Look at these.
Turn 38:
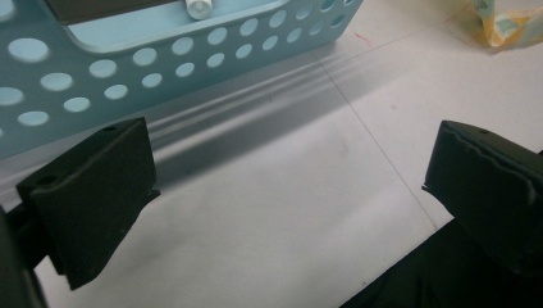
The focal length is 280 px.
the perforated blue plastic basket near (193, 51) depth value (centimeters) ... 11.1
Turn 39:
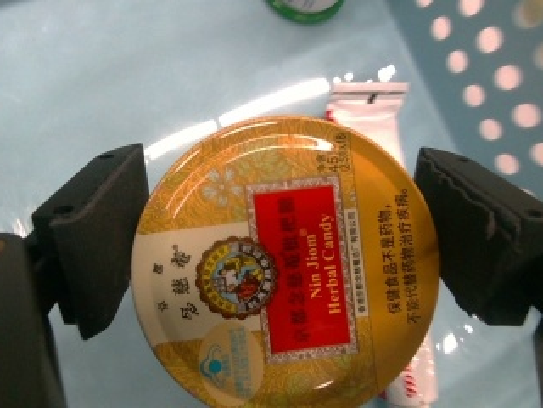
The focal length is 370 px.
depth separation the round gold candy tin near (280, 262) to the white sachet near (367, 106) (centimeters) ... 7.6
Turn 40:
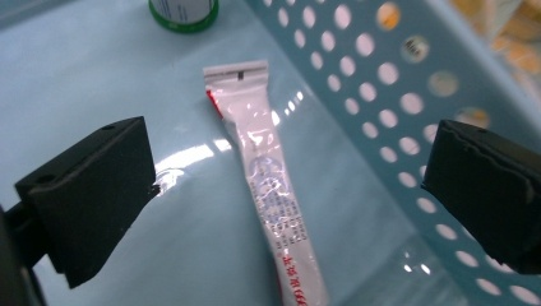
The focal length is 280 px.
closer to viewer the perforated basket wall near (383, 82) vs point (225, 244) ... perforated basket wall near (383, 82)
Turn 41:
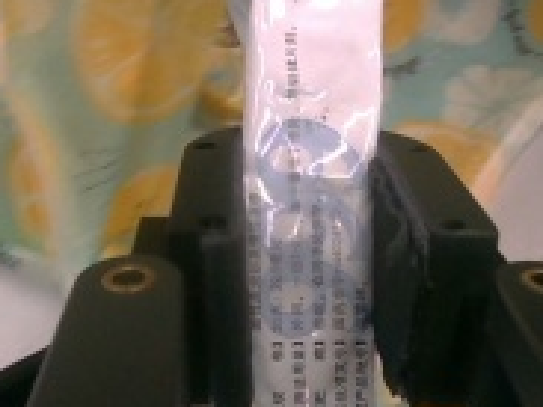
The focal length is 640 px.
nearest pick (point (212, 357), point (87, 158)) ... point (212, 357)
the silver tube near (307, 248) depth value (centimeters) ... 9.0
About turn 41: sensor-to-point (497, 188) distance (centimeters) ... 23.7
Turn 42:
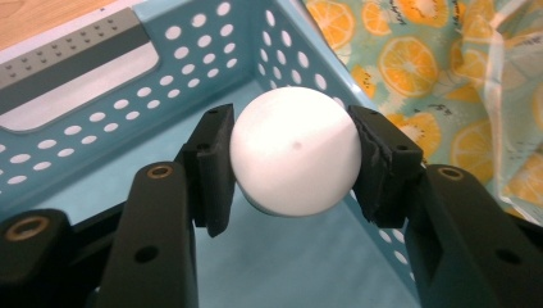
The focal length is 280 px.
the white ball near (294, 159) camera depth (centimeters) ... 8.6
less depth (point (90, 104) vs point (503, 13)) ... point (90, 104)
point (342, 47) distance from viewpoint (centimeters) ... 21.8
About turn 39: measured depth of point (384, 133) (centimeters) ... 14.8
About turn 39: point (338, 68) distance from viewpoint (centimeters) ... 16.1
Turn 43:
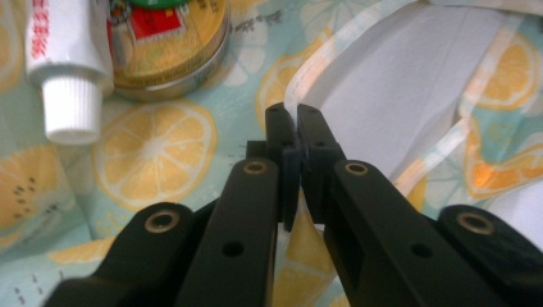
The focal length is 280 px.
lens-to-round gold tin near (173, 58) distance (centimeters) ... 10.7
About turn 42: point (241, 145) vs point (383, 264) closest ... point (241, 145)
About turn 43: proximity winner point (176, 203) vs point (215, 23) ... point (176, 203)
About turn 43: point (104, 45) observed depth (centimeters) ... 9.3
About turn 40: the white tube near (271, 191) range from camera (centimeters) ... 12.6
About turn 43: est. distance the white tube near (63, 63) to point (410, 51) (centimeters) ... 15.1
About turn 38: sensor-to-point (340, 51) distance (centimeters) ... 17.2
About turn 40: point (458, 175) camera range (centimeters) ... 7.2
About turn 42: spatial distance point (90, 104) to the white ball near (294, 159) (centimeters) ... 12.4
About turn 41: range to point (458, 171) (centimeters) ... 23.5
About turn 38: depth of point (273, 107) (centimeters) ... 14.7
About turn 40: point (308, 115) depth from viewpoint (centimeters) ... 15.6
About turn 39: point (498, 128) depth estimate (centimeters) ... 14.4
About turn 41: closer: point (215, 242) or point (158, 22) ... point (215, 242)
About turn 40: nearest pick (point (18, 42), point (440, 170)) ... point (440, 170)
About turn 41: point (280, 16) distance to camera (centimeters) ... 9.0
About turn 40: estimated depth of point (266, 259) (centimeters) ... 13.5
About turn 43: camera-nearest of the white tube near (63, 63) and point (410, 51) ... white tube near (63, 63)
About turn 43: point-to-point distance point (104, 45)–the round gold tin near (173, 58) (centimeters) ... 2.3
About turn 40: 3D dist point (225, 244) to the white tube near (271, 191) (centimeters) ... 3.6
